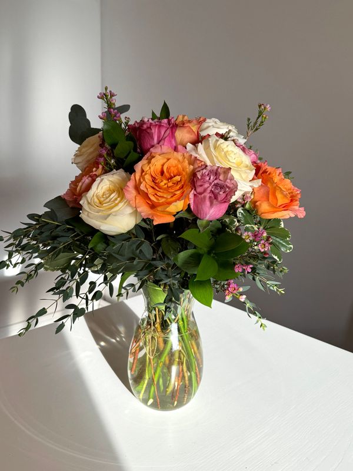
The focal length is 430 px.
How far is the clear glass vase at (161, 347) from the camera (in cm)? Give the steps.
Edge pixels: (186, 291), (162, 411)
Actual size ≈ 21.7 cm
Size in pixels = √((186 − 162)² + (411 − 291)²) = 122 px
Distance from the camera = focal length × actual size ÷ size in pixels = 430 × 21.7 ÷ 122 = 76.5 cm
